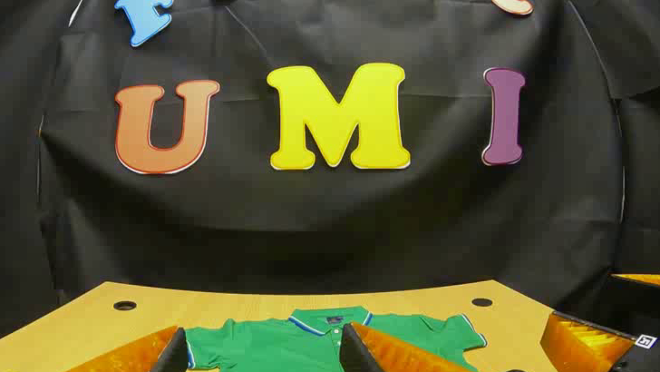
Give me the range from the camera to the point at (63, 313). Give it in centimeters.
It's 34.4cm away.
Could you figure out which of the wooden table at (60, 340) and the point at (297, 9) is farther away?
The point at (297, 9) lies farther out.
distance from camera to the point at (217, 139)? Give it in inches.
Its depth is about 25.4in.
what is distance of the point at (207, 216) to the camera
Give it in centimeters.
I'd estimate 62.7cm.
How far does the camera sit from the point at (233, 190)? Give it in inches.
It's about 25.3in away.
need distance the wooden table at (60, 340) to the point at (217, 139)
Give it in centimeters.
I get 60.4cm.
